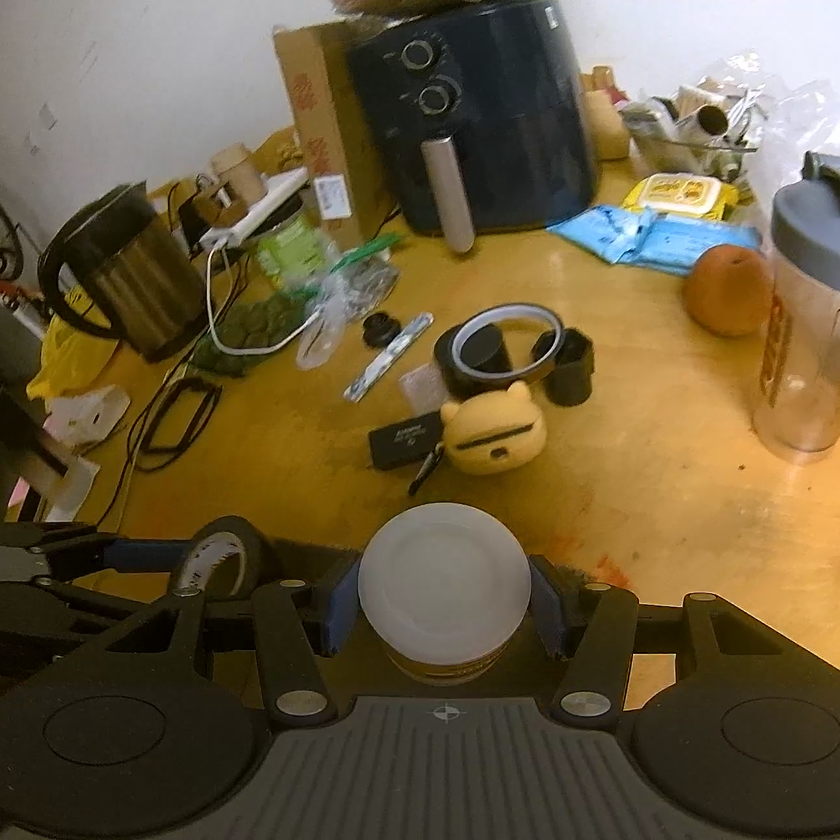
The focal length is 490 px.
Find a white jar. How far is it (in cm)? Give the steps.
Pixel: (445, 572)
Edge pixels: (375, 632), (520, 545)
Span in pixels = sqrt((520 - 375)^2 + (632 - 545)^2) = 169 px
Real span ≈ 4.6 cm
Depth = focal length * real span / span in pixels = 490 * 4.6 / 169 = 13.3 cm
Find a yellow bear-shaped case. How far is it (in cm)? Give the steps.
Pixel: (493, 430)
Edge pixels: (443, 447), (544, 417)
Span in pixels = sqrt((544 - 443)^2 + (447 - 417)^2) = 105 px
Real span ≈ 7.0 cm
Depth = focal length * real span / span in pixels = 490 * 7.0 / 105 = 32.7 cm
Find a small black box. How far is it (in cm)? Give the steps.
Pixel: (403, 443)
Edge pixels: (399, 421), (414, 463)
Span in pixels = sqrt((414 - 399)^2 + (463 - 421)^2) = 45 px
Real span ≈ 3.6 cm
Depth = focal length * real span / span in pixels = 490 * 3.6 / 45 = 39.2 cm
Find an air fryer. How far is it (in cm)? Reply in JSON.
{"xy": [477, 117], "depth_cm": 42.4}
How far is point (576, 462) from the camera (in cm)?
33.5
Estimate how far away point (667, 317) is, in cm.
39.3
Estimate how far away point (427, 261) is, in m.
0.56
